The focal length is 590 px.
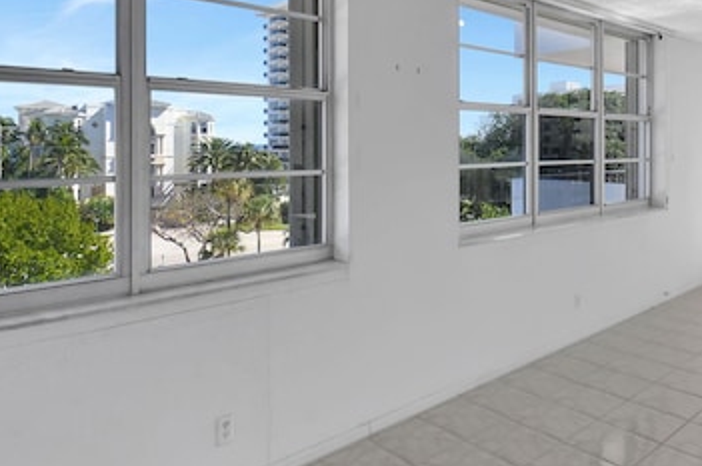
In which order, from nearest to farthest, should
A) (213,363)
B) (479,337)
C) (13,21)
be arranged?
(13,21)
(213,363)
(479,337)

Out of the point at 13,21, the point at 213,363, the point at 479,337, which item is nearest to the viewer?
the point at 13,21

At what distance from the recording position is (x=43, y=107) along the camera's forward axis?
7.40ft

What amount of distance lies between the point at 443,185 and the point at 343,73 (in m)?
0.91

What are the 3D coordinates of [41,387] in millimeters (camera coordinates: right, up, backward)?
(-1027, -501, -2204)

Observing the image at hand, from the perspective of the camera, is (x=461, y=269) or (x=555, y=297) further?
(x=555, y=297)

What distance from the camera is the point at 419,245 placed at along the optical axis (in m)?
3.26

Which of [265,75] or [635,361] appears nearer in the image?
[265,75]

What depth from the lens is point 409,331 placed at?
10.7 feet

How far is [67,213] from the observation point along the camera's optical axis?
2.36m

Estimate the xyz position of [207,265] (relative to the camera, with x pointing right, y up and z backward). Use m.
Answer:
(-0.61, -0.12, -2.69)

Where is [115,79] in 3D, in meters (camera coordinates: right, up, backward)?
(-0.90, 0.60, -2.35)

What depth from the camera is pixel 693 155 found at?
18.0 ft

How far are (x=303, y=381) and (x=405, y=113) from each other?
143cm

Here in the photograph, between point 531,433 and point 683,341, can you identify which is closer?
point 531,433

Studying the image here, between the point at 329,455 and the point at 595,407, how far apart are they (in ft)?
4.85

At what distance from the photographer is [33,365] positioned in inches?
85.9

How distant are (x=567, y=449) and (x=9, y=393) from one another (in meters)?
2.30

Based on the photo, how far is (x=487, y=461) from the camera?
280cm

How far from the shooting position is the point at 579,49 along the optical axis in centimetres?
448

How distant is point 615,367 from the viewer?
3.81 meters

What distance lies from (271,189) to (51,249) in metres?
0.94

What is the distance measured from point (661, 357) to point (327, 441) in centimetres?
242
